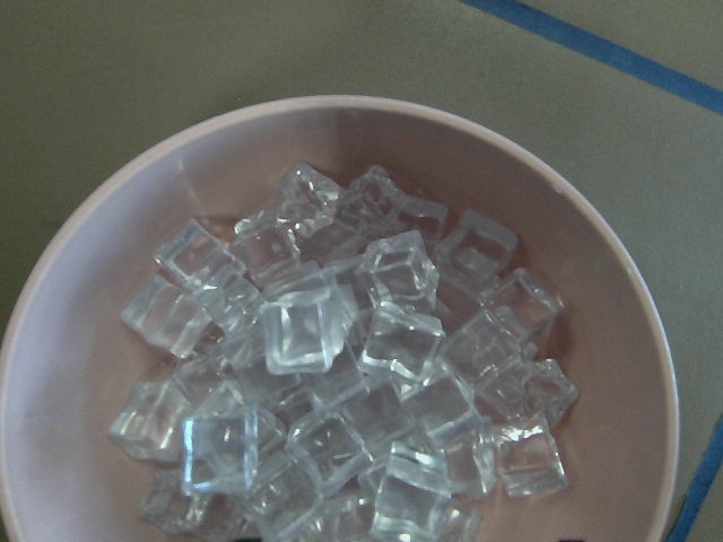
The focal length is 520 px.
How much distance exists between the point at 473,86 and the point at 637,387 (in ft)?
0.487

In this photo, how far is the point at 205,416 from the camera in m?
0.175

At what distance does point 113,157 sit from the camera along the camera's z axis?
0.792 ft

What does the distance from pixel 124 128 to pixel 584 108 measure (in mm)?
213

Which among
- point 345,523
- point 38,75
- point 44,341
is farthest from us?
point 38,75

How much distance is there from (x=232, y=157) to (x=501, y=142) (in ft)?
0.269

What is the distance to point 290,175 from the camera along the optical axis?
19.1 cm

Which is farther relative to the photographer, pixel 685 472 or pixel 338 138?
pixel 685 472

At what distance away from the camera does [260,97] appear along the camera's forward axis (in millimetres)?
240

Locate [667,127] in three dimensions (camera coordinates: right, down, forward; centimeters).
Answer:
(14.2, -6.7, 24.4)

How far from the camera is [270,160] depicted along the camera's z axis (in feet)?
0.582

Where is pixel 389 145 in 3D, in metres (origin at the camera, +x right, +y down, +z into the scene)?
(0.009, -0.040, 0.170)

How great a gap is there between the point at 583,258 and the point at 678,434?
0.192 ft

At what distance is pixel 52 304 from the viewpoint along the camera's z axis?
0.157 meters

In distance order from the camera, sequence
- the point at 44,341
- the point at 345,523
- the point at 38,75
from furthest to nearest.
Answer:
the point at 38,75, the point at 345,523, the point at 44,341

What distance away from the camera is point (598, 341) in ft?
0.584

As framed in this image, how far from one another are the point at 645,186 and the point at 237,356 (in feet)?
0.655

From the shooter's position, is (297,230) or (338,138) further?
(297,230)

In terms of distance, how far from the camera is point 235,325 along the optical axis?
0.192 m

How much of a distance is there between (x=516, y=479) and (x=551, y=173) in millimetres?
118

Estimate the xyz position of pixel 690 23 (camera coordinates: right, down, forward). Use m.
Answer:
(0.152, -0.114, 0.241)

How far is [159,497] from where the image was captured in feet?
0.663
